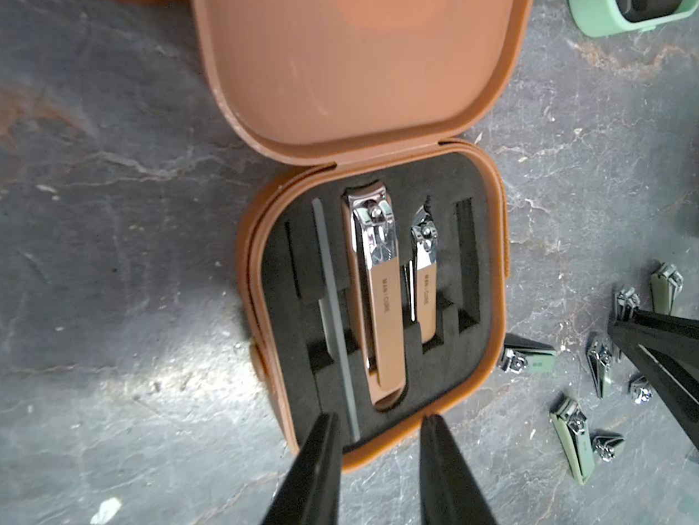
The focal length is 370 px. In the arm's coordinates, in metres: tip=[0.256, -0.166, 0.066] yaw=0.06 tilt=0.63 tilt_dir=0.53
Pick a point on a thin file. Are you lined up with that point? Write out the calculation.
Thin file: at (334, 306)
Where the gripper would land if lowered straight down: (312, 360)
Offset right in the picture ≈ 0.009 m
Offset up in the picture ≈ 0.016 m
Picture right, in the arm's axes = (cos(yaw), sin(yaw)) = (cos(0.06), sin(0.06)) = (0.998, 0.060)
Picture up, in the arm's axes = (-sin(yaw), cos(yaw)) = (-0.060, 0.998)
Move = offset right × picture right + offset up × picture up = 0.009 × (0.998, 0.060) + 0.016 × (-0.060, 0.998) = (0.008, 0.017) m
Goal = tip + move = (0.256, -0.166) + (0.008, 0.017) = (0.264, -0.149) m
Distance to move = √(0.008² + 0.017²) = 0.019 m
Lined up (within 0.02 m)? 0.019 < 0.02, so yes
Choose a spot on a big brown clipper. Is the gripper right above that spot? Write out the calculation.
Big brown clipper: at (379, 277)
Where the gripper would land if lowered straight down: (312, 360)
Offset right in the picture ≈ 0.026 m
Offset up in the picture ≈ 0.025 m
Picture right, in the arm's axes = (cos(yaw), sin(yaw)) = (cos(0.06), sin(0.06)) = (0.998, 0.060)
Picture up, in the arm's axes = (-sin(yaw), cos(yaw)) = (-0.060, 0.998)
Move = offset right × picture right + offset up × picture up = 0.026 × (0.998, 0.060) + 0.025 × (-0.060, 0.998) = (0.024, 0.027) m
Goal = tip + move = (0.256, -0.166) + (0.024, 0.027) = (0.280, -0.139) m
Distance to move = √(0.024² + 0.027²) = 0.036 m
Lined up (within 0.02 m)? 0.036 ≥ 0.02, so no
